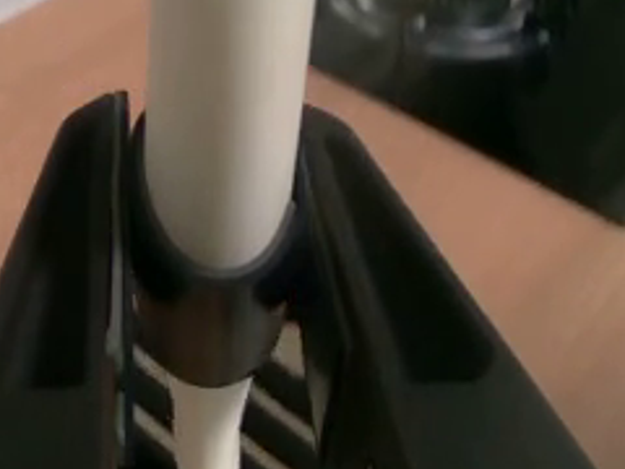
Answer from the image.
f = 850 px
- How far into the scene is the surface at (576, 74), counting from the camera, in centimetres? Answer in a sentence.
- From where the picture was taken, the surface at (576, 74) is about 71.1 cm away.
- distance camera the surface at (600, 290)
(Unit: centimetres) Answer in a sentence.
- In camera coordinates, the surface at (600, 290) has a depth of 56.5 cm.
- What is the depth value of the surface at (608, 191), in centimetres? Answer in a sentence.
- The depth of the surface at (608, 191) is 62.0 cm.
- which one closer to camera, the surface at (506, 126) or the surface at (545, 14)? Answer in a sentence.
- Looking at the surface at (506, 126) and the surface at (545, 14), what sits nearer the lens is the surface at (506, 126).
